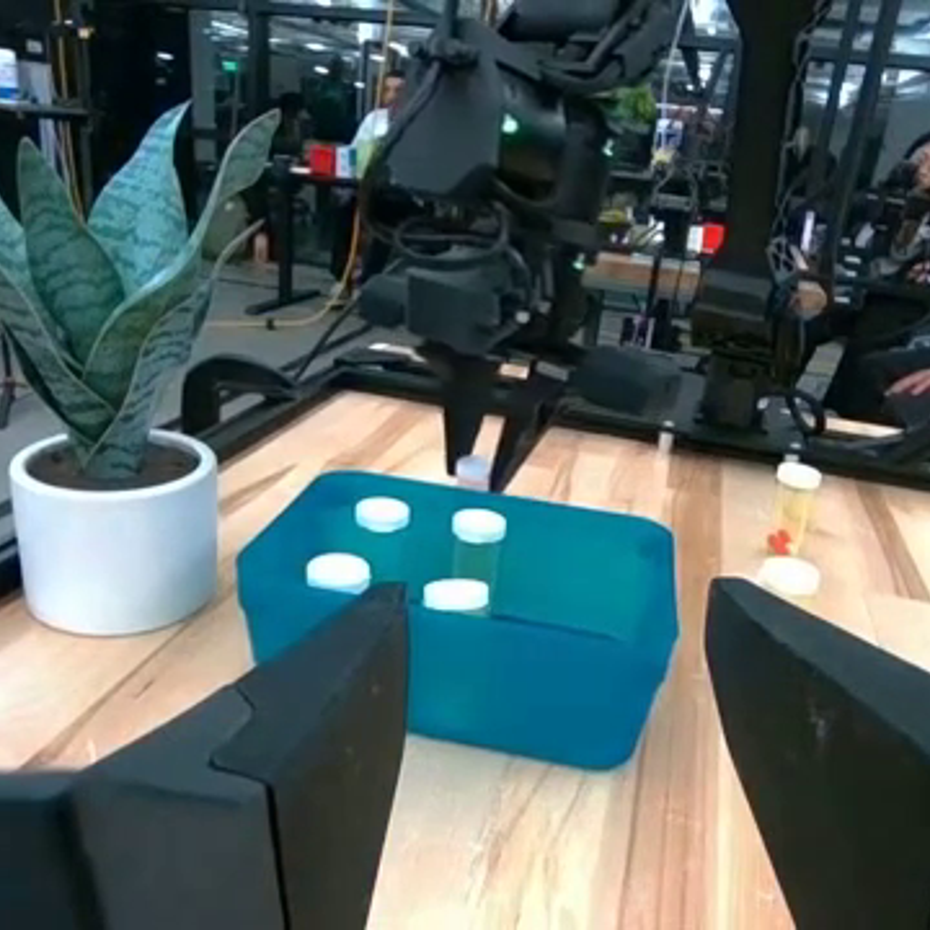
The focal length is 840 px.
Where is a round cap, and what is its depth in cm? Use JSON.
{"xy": [339, 572], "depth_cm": 36.0}
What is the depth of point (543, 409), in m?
0.458
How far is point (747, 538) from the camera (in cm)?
59.5
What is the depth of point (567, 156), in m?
0.413
